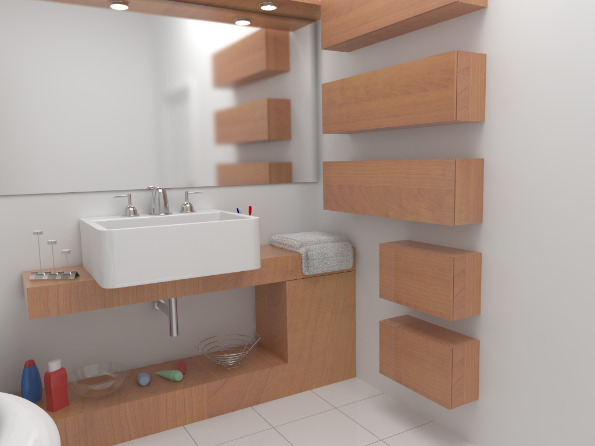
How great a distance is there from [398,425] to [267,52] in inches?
76.4

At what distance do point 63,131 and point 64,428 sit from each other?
1.24 meters

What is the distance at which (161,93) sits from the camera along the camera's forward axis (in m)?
2.46

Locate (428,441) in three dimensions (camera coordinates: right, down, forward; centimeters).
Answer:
(54, 90, 213)

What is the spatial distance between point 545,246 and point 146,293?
154 cm

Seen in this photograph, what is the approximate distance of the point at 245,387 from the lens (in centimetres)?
243

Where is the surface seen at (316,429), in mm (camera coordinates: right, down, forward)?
(85, 898, 2239)

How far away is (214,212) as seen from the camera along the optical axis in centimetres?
251

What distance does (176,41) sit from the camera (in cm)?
247

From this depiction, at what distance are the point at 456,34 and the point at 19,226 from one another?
6.47 feet

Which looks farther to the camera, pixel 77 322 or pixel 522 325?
pixel 77 322

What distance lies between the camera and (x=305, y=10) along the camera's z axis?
2643mm

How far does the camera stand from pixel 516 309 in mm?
1871

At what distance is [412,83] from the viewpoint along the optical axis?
2011mm

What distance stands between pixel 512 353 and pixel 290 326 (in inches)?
41.0

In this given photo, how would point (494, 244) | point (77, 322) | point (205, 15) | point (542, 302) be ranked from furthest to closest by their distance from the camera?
point (205, 15), point (77, 322), point (494, 244), point (542, 302)

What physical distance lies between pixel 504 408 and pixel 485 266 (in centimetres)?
54

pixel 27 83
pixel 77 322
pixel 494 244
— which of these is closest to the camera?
pixel 494 244

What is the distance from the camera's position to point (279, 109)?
278cm

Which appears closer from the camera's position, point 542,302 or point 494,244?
point 542,302

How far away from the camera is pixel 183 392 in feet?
7.49

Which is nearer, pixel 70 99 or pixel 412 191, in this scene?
pixel 412 191

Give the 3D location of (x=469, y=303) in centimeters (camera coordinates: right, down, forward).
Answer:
(66, 31, 198)
